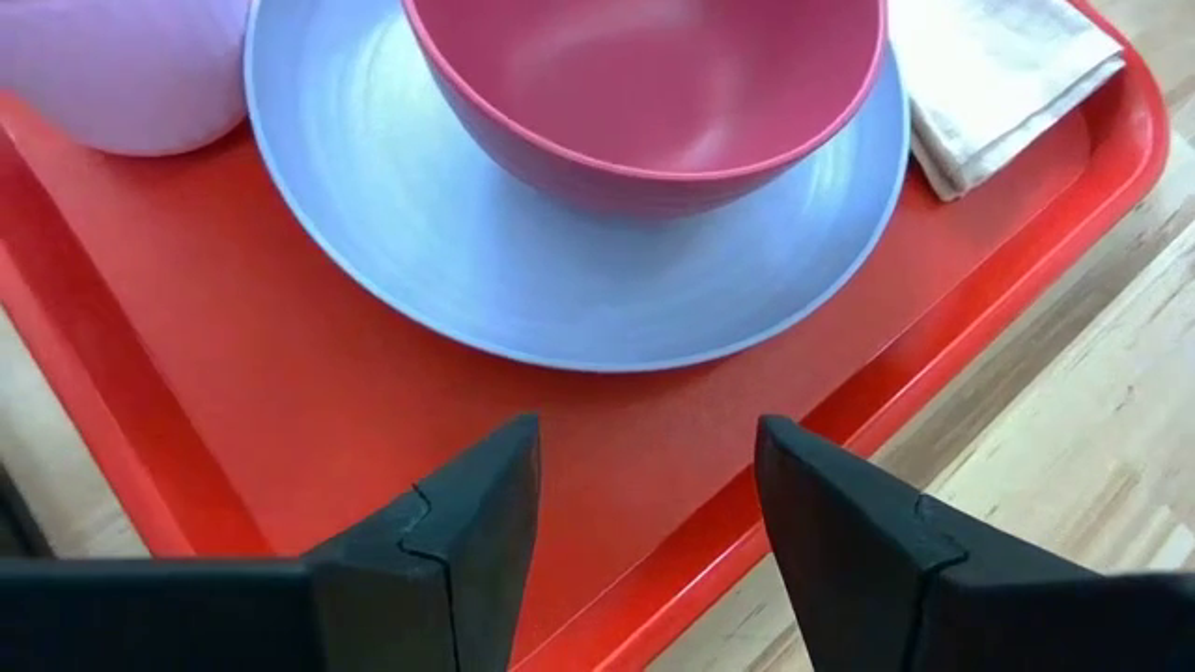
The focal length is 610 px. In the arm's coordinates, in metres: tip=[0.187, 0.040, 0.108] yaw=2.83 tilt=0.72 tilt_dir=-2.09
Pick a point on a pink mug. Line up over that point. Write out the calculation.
Pink mug: at (122, 66)
Where the gripper would land: (574, 504)
Gap right in the image ≈ -0.144 m
Gap up in the image ≈ 0.117 m
Image right, in the arm's axes = (cos(yaw), sin(yaw)) = (cos(2.83), sin(2.83)) = (-0.952, 0.307)
Image up, in the arm's axes = (-sin(yaw), cos(yaw)) = (-0.307, -0.952)
Move = gap right × image right + gap up × image up = -0.144 × (-0.952, 0.307) + 0.117 × (-0.307, -0.952) = (0.101, -0.156) m
Target = tip + move = (0.187, 0.040) + (0.101, -0.156) = (0.288, -0.116) m
Length of the move = √(0.101² + (-0.156)²) = 0.186 m
Lined up already (within 0.02 m)? 0.186 ≥ 0.02, so no
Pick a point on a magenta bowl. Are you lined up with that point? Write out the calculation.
Magenta bowl: at (645, 103)
Where the gripper would land: (574, 504)
Gap right in the image ≈ 0.022 m
Gap up in the image ≈ 0.155 m
Image right, in the arm's axes = (cos(yaw), sin(yaw)) = (cos(2.83), sin(2.83)) = (-0.952, 0.307)
Image up, in the arm's axes = (-sin(yaw), cos(yaw)) = (-0.307, -0.952)
Move = gap right × image right + gap up × image up = 0.022 × (-0.952, 0.307) + 0.155 × (-0.307, -0.952) = (-0.069, -0.141) m
Target = tip + move = (0.187, 0.040) + (-0.069, -0.141) = (0.118, -0.101) m
Length of the move = √((-0.069)² + (-0.141)²) = 0.157 m
Lined up (within 0.02 m)? 0.157 ≥ 0.02, so no
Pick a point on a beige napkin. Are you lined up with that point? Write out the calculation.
Beige napkin: at (1005, 58)
Where the gripper would land: (574, 504)
Gap right in the image ≈ 0.204 m
Gap up in the image ≈ 0.209 m
Image right, in the arm's axes = (cos(yaw), sin(yaw)) = (cos(2.83), sin(2.83)) = (-0.952, 0.307)
Image up, in the arm's axes = (-sin(yaw), cos(yaw)) = (-0.307, -0.952)
Move = gap right × image right + gap up × image up = 0.204 × (-0.952, 0.307) + 0.209 × (-0.307, -0.952) = (-0.258, -0.136) m
Target = tip + move = (0.187, 0.040) + (-0.258, -0.136) = (-0.071, -0.096) m
Length of the move = √((-0.258)² + (-0.136)²) = 0.292 m
Lined up (within 0.02 m)? 0.292 ≥ 0.02, so no
